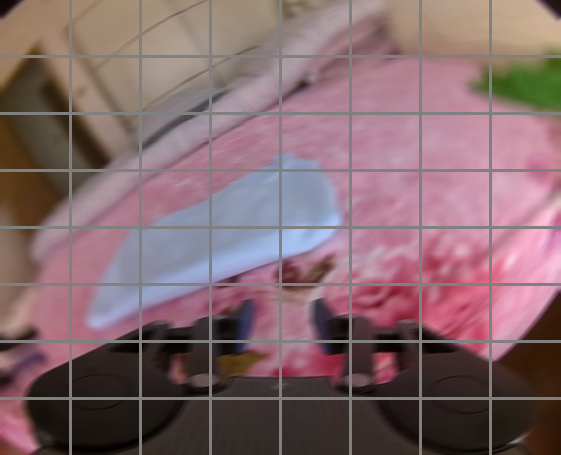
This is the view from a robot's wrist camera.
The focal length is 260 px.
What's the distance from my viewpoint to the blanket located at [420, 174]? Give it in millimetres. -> 313 mm
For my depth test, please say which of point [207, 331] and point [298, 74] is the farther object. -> point [298, 74]
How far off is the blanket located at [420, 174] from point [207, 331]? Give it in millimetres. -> 343 mm
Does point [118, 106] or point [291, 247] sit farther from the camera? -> point [118, 106]
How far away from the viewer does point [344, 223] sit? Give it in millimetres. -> 312 mm
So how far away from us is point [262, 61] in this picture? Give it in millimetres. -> 770 mm
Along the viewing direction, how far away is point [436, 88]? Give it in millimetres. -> 476 mm
